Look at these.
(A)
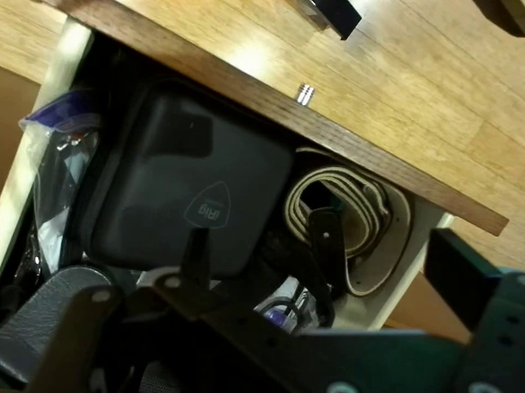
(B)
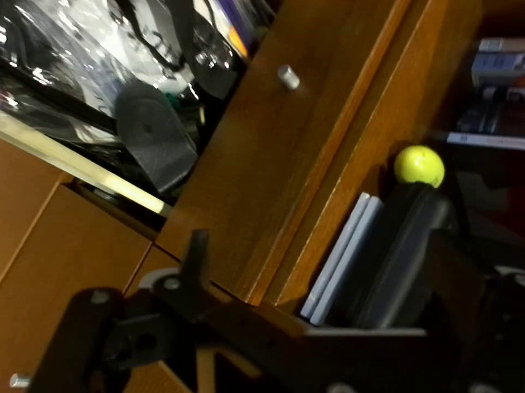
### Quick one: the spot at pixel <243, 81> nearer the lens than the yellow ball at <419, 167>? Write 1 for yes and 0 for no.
0

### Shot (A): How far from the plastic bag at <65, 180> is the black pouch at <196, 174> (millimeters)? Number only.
77

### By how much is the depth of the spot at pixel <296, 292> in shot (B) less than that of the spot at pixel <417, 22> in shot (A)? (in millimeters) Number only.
967

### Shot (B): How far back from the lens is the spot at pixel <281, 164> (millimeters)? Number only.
311

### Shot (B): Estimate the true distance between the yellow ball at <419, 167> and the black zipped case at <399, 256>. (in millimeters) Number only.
85

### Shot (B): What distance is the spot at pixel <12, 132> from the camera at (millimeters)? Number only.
270

